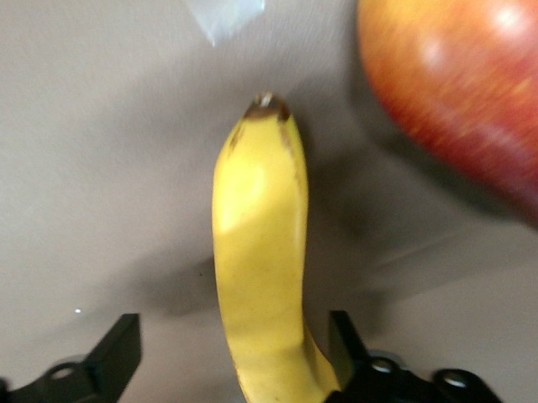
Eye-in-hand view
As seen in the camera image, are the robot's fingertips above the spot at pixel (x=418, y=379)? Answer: Yes.
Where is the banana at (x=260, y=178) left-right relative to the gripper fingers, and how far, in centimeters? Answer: 1 cm to the right.
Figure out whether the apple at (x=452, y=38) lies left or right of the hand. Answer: Right.
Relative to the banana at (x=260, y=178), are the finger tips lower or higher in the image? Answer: Lower.
